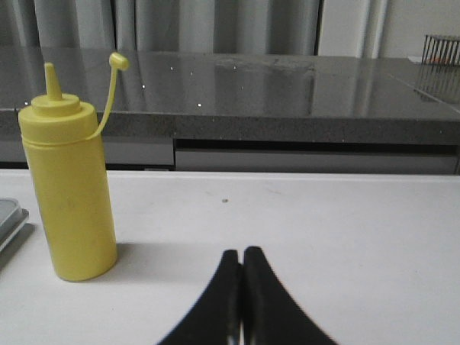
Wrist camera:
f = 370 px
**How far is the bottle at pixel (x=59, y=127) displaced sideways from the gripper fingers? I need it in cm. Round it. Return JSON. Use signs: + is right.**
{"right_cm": -15}

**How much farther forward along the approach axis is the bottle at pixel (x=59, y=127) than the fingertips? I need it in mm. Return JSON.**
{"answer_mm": 200}

